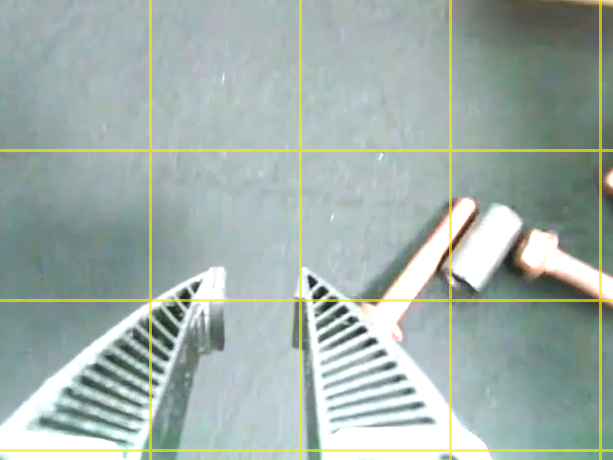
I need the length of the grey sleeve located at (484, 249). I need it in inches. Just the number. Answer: 1.4
